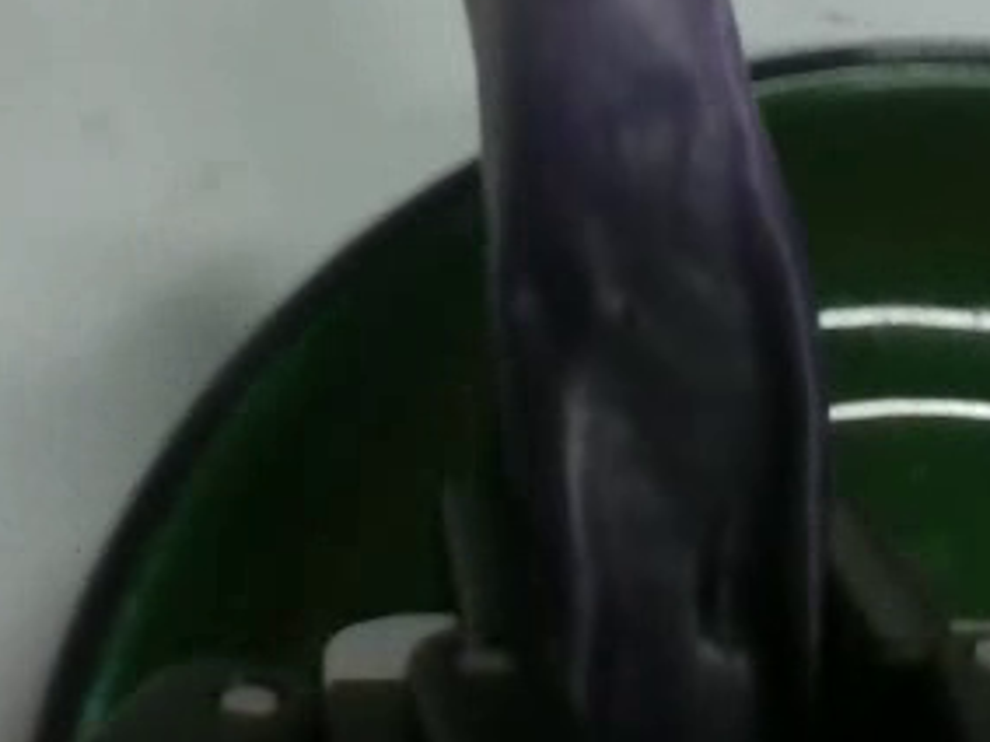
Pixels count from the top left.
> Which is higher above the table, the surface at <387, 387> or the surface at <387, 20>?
The surface at <387, 387>
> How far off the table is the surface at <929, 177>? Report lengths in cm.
2.6 cm
